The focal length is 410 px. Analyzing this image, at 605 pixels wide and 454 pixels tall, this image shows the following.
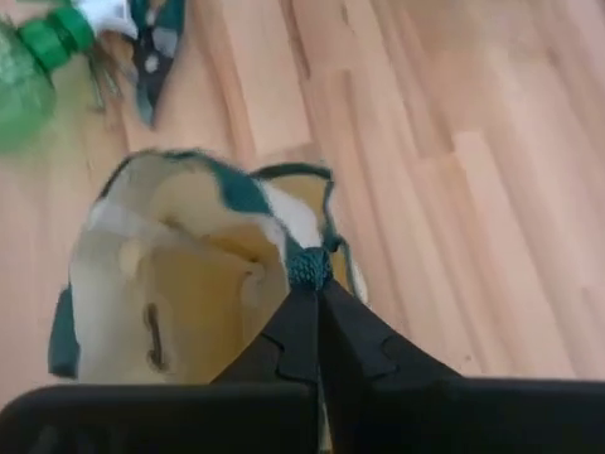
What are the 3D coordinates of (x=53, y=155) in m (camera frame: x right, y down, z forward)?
(-0.190, -0.054, 0.299)

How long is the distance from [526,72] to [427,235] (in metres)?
0.144

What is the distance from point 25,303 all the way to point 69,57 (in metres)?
0.179

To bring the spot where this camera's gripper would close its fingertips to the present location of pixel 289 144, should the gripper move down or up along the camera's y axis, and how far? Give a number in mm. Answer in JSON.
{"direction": "up", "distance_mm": 79}

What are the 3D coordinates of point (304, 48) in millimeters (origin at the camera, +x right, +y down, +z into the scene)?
(1, -137, 315)

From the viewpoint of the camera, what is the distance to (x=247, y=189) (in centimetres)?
13.1

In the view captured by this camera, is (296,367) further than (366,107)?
No

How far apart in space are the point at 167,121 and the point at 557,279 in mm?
293

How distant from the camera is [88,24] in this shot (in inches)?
11.15

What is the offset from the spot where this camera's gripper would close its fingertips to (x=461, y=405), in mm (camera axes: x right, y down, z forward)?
(11, -2, -70)

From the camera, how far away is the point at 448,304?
27.2 centimetres

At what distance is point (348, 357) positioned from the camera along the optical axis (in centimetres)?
7.3

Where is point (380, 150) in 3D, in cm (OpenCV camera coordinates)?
(5.5, -5.4, 29.6)

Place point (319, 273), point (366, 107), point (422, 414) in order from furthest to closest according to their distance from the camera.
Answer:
1. point (366, 107)
2. point (319, 273)
3. point (422, 414)

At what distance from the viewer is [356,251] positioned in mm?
281

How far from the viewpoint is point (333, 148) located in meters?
0.297

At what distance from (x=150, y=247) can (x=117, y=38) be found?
0.836 ft

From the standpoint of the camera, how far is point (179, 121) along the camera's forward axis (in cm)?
30.3

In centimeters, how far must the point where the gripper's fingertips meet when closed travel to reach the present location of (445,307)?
18.8

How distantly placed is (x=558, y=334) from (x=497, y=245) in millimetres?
66

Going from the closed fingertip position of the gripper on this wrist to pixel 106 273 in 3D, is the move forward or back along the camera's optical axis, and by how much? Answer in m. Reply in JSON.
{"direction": "forward", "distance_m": 0.024}

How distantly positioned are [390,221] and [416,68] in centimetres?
11.9

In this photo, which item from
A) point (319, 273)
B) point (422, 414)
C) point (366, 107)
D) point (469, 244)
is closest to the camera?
point (422, 414)

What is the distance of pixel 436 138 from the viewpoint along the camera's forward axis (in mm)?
297

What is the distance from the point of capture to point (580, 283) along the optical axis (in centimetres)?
27.4

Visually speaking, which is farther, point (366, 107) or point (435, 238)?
point (366, 107)

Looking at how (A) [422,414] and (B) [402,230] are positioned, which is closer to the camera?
(A) [422,414]
